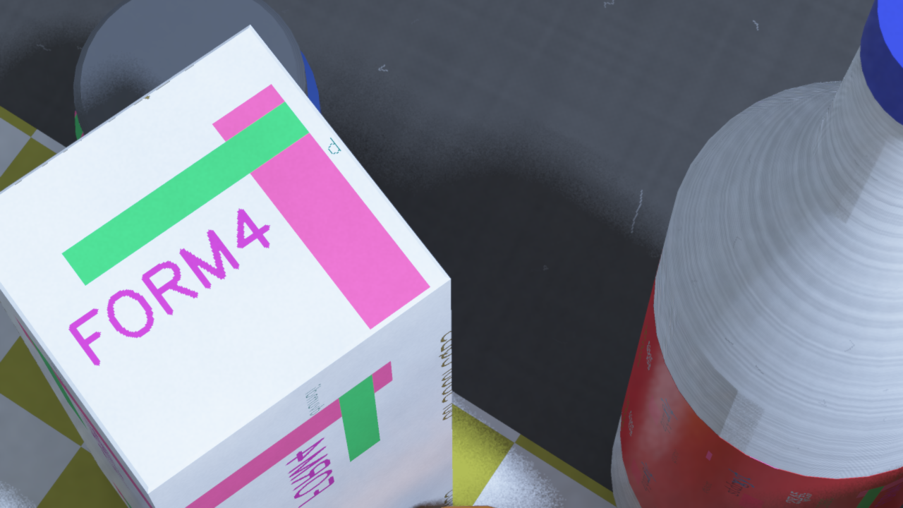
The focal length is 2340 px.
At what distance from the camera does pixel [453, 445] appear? 25.7 in
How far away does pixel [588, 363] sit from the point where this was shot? 26.0 in
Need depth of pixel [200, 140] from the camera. 18.4 in
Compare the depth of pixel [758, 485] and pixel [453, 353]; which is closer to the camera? pixel [758, 485]
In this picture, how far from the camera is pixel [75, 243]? 18.1 in
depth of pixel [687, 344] 18.7 in
